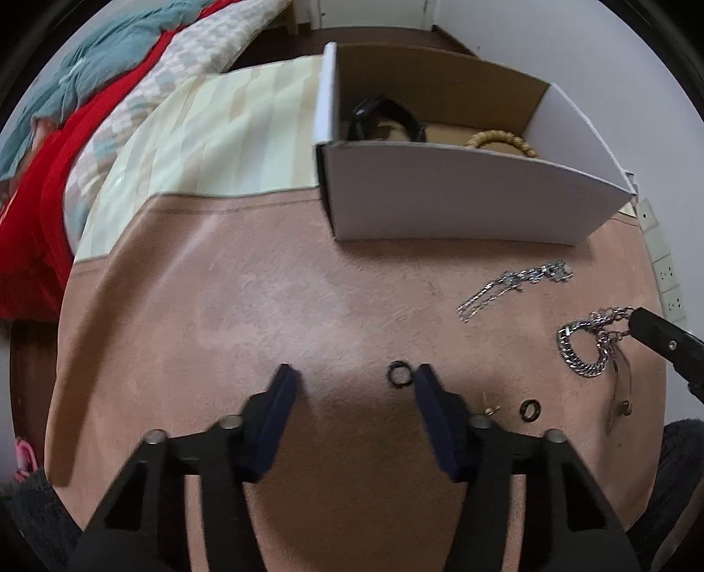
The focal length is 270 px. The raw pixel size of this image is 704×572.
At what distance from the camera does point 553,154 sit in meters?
0.148

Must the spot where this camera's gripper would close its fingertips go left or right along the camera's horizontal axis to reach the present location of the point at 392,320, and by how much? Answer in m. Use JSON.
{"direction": "right", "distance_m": 0.019}

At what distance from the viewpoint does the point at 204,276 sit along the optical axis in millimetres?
139

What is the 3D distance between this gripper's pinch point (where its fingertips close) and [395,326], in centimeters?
3.0

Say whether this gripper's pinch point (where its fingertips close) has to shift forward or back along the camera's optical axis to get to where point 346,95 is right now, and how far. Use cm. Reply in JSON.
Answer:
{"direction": "forward", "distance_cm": 2.3}

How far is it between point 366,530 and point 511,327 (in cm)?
13.4

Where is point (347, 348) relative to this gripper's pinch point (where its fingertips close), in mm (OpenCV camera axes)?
(-3, -11, -2)

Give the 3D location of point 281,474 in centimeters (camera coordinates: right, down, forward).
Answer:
(-3.5, 8.6, 10.9)

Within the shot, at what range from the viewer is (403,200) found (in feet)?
0.368

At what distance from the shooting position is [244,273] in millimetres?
140

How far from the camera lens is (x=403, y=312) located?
0.134 m

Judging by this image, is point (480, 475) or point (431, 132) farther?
point (431, 132)

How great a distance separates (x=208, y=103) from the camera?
19.7 cm

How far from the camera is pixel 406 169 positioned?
0.091m

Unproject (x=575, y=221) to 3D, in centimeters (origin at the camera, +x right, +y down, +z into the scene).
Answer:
(13.5, -4.7, 11.8)

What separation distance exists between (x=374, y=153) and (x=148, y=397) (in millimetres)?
171

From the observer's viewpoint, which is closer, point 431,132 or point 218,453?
point 218,453

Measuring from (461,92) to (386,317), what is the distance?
0.178 meters

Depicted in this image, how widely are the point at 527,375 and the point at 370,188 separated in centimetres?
12.6

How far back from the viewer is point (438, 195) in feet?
0.353

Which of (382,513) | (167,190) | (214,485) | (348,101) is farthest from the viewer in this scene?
(348,101)

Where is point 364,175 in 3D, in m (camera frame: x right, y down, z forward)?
(0.004, -0.047, 0.095)

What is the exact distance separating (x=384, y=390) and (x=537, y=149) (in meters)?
0.227

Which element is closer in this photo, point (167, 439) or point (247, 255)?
point (167, 439)

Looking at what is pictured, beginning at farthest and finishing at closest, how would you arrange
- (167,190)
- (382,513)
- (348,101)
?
(348,101) > (167,190) > (382,513)

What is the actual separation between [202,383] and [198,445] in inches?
2.55

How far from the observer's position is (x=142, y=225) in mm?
125
